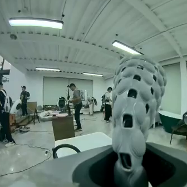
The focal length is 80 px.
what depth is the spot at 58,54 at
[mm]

around 3415 mm

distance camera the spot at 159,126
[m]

around 2.227 m

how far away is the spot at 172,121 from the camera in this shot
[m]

around 1.525 m

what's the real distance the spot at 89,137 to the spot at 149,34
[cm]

around 270.2 cm

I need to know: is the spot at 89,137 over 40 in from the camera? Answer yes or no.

yes

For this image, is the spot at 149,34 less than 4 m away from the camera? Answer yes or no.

yes

